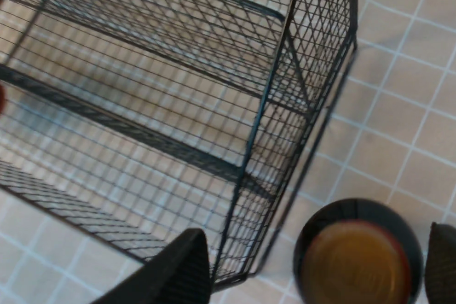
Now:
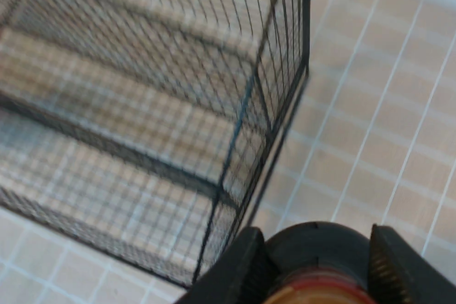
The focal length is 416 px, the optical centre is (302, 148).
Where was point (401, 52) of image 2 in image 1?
out of view
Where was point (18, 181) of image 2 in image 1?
[39, 164]
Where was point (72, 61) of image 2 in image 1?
[100, 43]
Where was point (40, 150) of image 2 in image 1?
[63, 133]
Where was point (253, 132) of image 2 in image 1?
[287, 112]
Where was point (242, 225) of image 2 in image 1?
[276, 216]
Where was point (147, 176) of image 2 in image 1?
[174, 160]
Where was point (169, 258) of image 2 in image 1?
hidden
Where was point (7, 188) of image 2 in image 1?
[27, 172]
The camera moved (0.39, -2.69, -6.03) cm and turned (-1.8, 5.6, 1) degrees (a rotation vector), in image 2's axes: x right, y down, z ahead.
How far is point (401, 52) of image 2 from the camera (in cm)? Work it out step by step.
Same point in image 1: out of view, so can't triangulate
Estimated depth ~ 46.7 cm
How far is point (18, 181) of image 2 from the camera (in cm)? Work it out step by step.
Same point in image 1: (39, 164)
Lens distortion: small
Without the rotation = (39, 164) rotated by (1.8, -5.6, -1) degrees = (-21, 157)
Disparity in x = -21 - 18 = -39 px
Pixels from centre = -21 - 302 = -323 px
Depth = (focal length * move right - pixels from centre * move ahead) / disparity = (416 * 0.39 - (-323) * (-6.03)) / (-39) = (162.24 - 1947.69) / (-39) = -1785.45 / (-39) = 45.8 cm
